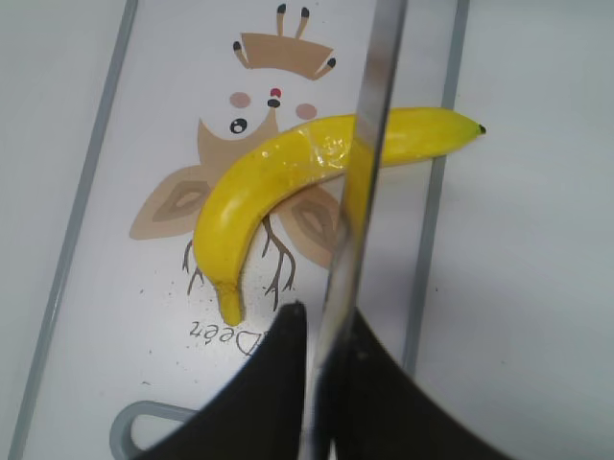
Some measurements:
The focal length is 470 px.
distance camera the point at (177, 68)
12.1 in.

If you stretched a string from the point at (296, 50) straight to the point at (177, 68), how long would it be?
3.1 in.

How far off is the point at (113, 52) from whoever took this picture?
12.2 in.

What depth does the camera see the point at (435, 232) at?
11.6 in.

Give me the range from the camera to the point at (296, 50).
12.2 in.

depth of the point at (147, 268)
11.4 in.

